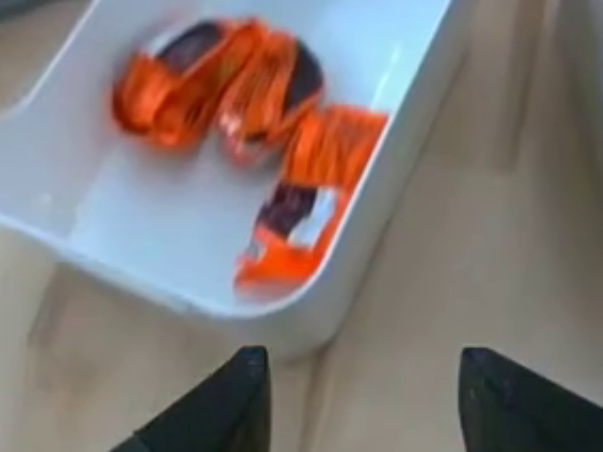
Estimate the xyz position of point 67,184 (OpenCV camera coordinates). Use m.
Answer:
(-0.096, -0.017, 0.283)

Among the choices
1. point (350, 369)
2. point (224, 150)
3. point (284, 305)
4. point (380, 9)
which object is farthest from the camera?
point (380, 9)

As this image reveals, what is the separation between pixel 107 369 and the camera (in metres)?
0.263

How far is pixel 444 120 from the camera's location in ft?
0.950

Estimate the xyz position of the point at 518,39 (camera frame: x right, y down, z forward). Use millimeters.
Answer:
(94, -81, 302)

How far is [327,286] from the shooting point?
7.87 inches

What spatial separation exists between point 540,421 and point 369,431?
6.69 inches

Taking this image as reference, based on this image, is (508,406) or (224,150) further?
(224,150)

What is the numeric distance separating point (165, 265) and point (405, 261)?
0.311 feet

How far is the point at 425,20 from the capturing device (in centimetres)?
30.7

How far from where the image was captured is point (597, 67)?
0.247 metres

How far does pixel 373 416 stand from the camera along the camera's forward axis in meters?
0.242

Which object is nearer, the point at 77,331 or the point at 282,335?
the point at 282,335

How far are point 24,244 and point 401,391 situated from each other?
169 mm

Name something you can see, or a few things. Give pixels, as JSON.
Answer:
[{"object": "white tray", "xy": [150, 261]}]

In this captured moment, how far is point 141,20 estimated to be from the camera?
0.961 feet

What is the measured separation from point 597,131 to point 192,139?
157 mm

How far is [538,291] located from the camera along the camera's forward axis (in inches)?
9.94
